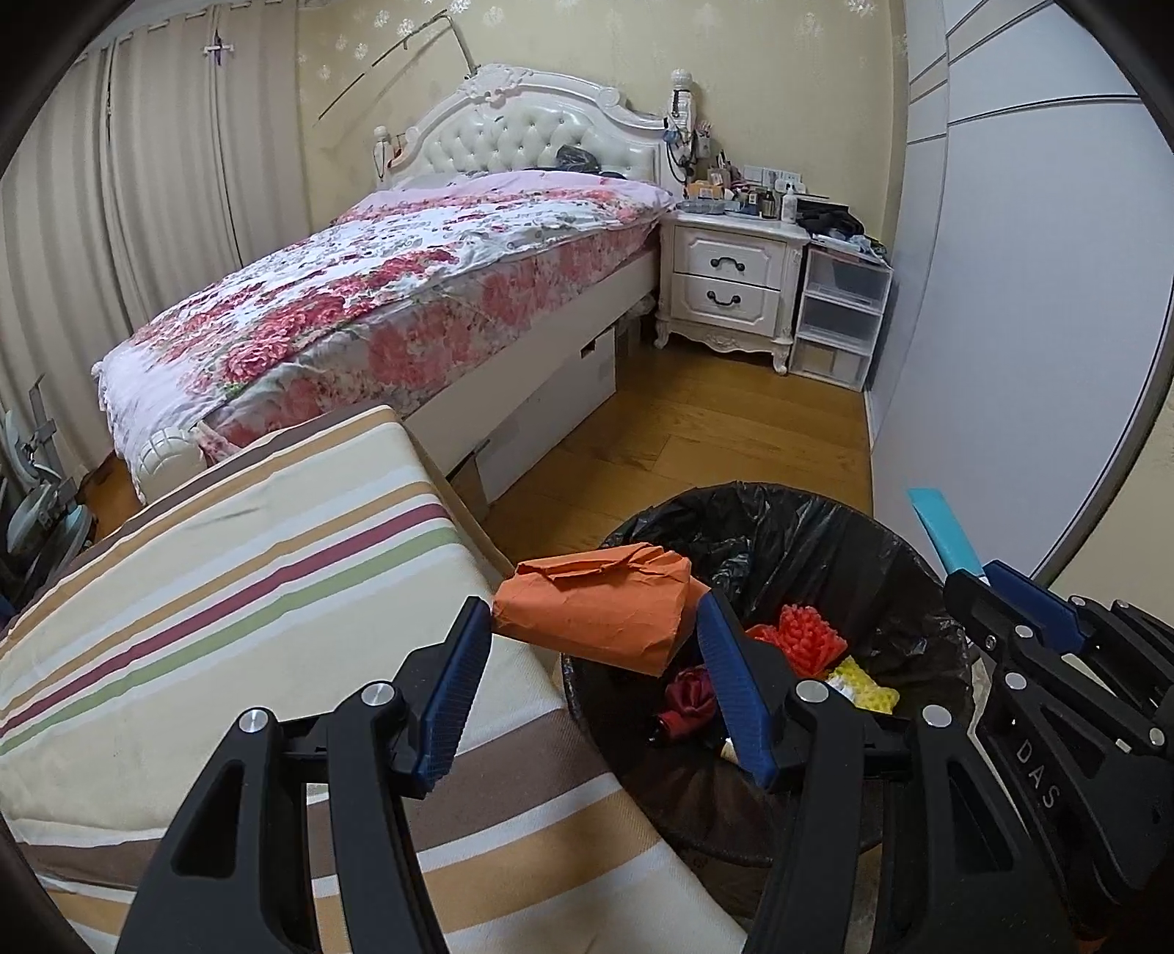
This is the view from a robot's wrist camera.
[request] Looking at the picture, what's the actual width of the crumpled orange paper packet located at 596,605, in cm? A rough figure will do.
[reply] Just about 3 cm.
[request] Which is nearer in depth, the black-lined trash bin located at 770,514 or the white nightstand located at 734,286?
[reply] It's the black-lined trash bin.
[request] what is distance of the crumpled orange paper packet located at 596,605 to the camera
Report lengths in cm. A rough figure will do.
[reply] Roughly 11 cm.
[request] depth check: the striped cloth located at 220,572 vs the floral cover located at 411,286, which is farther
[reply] The floral cover, by depth.
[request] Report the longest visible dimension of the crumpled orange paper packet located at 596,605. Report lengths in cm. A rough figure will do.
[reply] Roughly 5 cm.
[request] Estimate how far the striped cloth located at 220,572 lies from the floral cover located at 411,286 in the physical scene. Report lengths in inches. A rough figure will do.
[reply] approx 23 in
